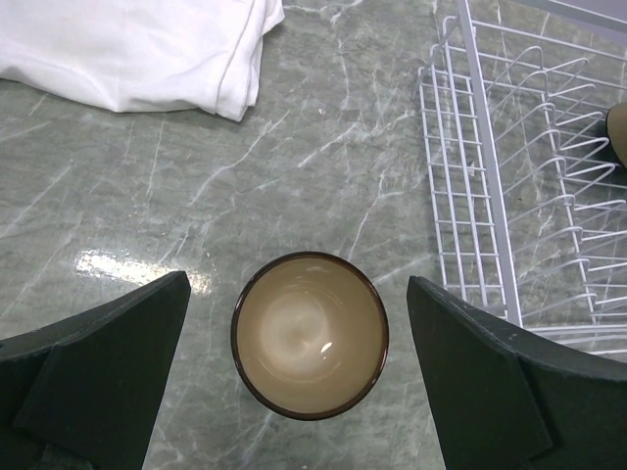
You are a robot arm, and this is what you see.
<question>how wide would u say the cream-lined bowl seen at (310, 332) is
No need to be exact.</question>
<answer>11 cm</answer>
<question>If you measured straight from the rack seen at (527, 183) to the white cloth seen at (119, 56) with a ruler, what would you get? No need to be exact.</question>
<answer>43 cm</answer>
